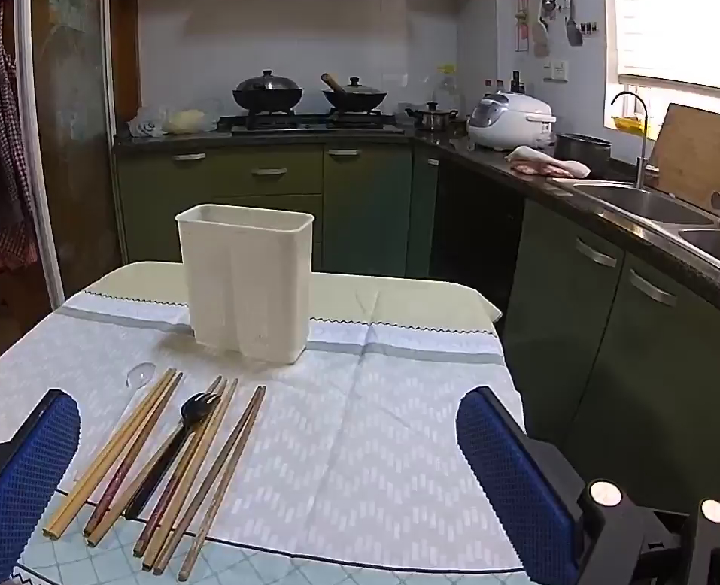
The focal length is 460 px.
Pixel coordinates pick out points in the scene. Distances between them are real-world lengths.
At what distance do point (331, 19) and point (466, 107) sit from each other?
2.773ft

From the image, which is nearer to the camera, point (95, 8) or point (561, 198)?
point (561, 198)

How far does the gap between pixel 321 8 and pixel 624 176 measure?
65.87 inches

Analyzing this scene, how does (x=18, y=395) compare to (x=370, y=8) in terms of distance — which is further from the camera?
(x=370, y=8)

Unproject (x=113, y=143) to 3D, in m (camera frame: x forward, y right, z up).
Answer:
(1.643, -0.998, 0.618)

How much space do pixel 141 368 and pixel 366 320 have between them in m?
0.29

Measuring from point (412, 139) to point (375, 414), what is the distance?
166.8 cm

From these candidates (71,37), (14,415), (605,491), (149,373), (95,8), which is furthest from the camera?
(95,8)

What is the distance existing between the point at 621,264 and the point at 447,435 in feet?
2.06

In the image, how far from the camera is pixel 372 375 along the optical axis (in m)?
0.50

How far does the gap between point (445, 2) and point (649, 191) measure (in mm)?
1685

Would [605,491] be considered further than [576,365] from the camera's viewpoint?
No

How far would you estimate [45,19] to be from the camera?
95.5 centimetres

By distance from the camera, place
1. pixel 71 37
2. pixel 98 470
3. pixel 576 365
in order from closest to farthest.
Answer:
pixel 98 470
pixel 576 365
pixel 71 37

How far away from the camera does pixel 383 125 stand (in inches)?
80.90

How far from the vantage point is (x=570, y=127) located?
1.66 m

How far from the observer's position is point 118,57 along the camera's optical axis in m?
1.64

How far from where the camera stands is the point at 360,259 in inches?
83.55

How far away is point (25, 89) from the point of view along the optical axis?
0.87 metres

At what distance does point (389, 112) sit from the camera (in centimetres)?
235.1

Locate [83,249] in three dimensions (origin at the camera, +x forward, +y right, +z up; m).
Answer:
(1.381, -0.941, 0.144)

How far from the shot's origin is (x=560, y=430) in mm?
1032

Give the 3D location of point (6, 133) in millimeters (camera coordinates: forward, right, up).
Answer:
(1013, -1021, 473)
